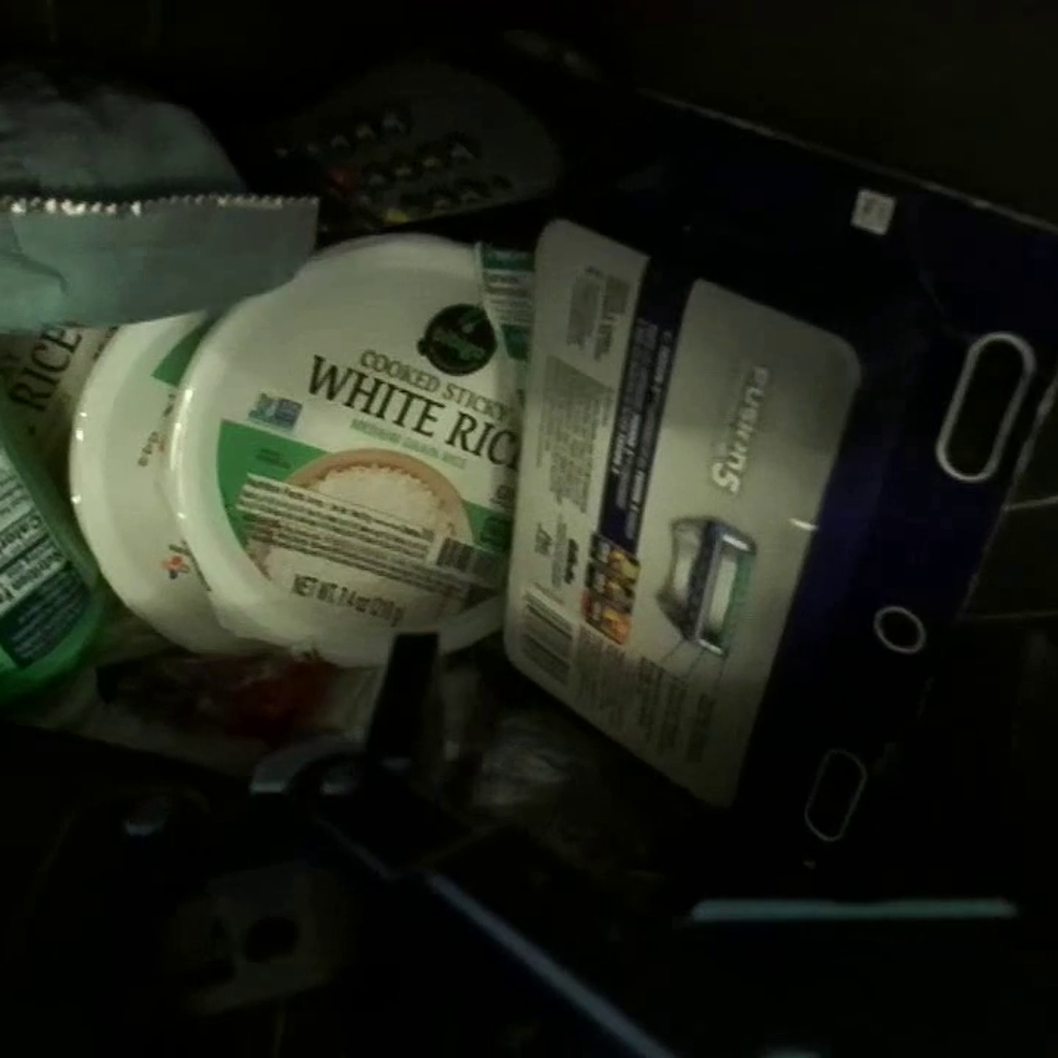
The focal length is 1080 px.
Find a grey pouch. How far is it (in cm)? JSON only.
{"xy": [81, 218], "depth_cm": 23.6}
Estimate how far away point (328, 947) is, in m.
0.116
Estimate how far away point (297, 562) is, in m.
0.323
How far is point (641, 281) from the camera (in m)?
0.233
